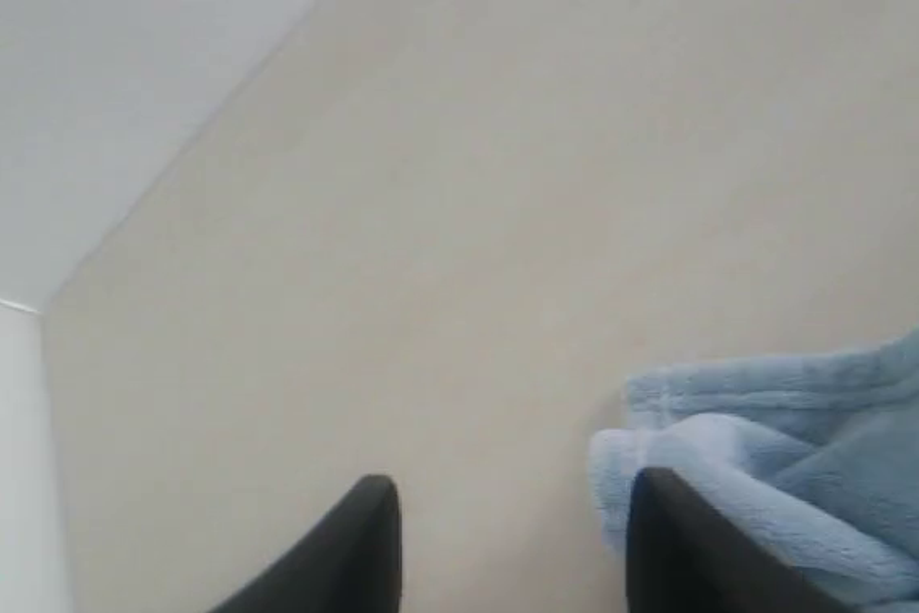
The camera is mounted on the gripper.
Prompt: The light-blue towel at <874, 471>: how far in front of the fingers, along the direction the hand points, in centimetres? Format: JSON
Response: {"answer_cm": 13.0}

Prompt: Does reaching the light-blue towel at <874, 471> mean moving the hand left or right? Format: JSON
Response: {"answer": "right"}

